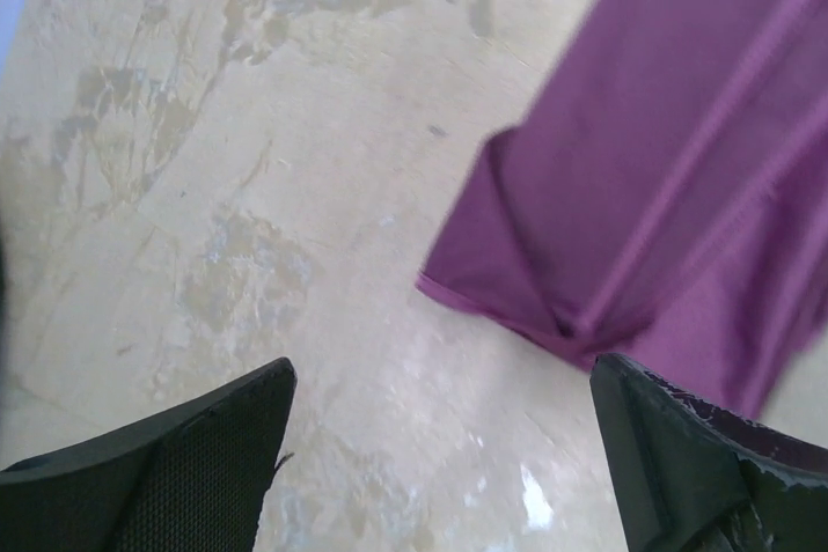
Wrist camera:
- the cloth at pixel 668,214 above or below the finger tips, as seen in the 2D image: Above.
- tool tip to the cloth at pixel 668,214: 12.9 cm.
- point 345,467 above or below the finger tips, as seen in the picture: Below.
